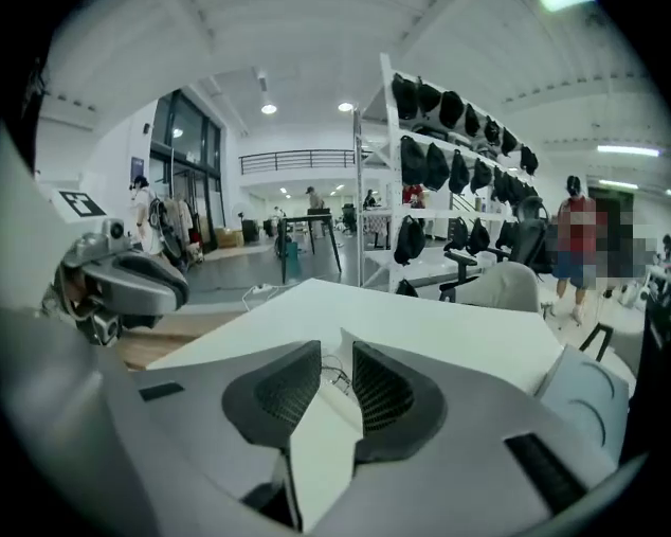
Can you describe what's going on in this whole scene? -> A gripper points toward a white table in a bright, high-ceilinged indoor space that looks like a workshop or lab. Behind the table stands a white rack with rows of black items, along with office chairs and a few people. On the left are tall dark-framed windows or doors, clothes hanging up, and part of another robotic device.
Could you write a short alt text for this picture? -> Wide-angle view past a gripper's black jaws to a white table and a rack of black items in a bright workshop.
When you look at this photo, can you tell me which of the two, the point at (223, 190) or the tall white rack at (395, 176), is positioned farther away from the camera that took it? -> the point at (223, 190)
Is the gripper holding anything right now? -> No, it looks empty.
